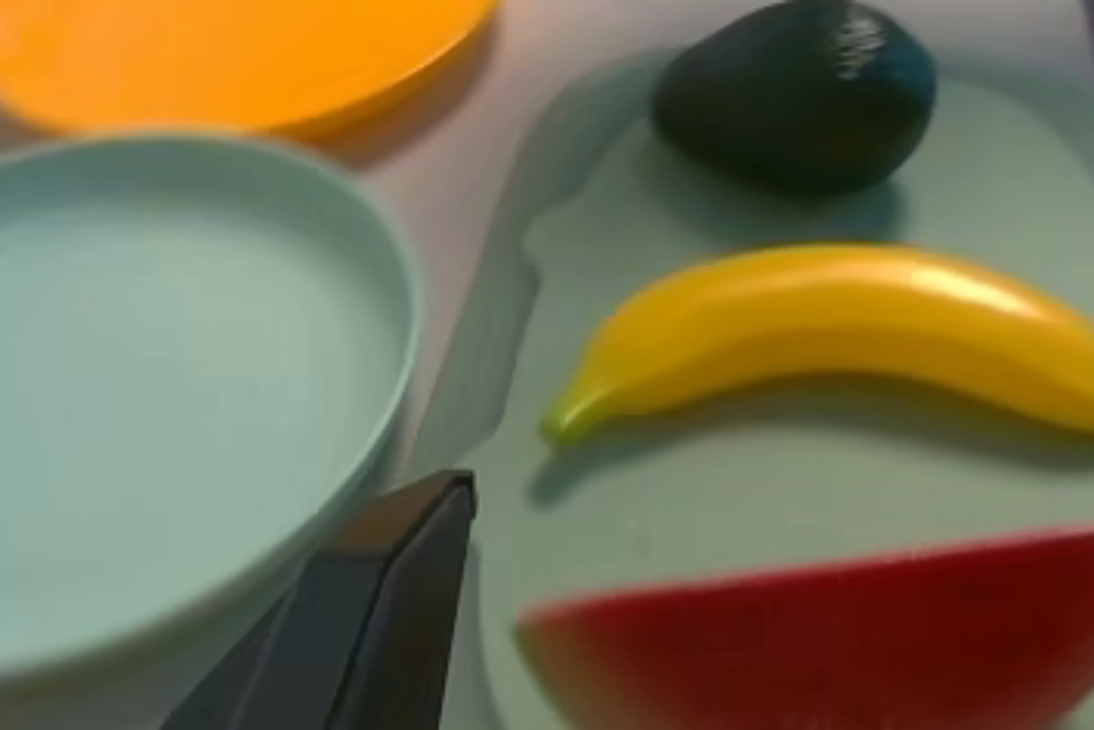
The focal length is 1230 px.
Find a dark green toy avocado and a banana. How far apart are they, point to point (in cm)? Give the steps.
Dark green toy avocado: pixel (808, 100), depth ~ 37.1 cm
Banana: pixel (832, 307), depth ~ 33.5 cm
Difference across the image ~ 6.8 cm
Depth difference = 37.1 - 33.5 = 3.6 cm
Distance = sqrt(difference across the image**2 + depth difference**2) = sqrt(6.8**2 + 3.6**2) = 7.7 cm
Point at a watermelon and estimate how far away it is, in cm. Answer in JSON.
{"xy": [826, 694], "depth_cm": 22.4}
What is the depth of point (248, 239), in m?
0.388
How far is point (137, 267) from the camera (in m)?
0.379
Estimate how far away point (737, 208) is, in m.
0.393
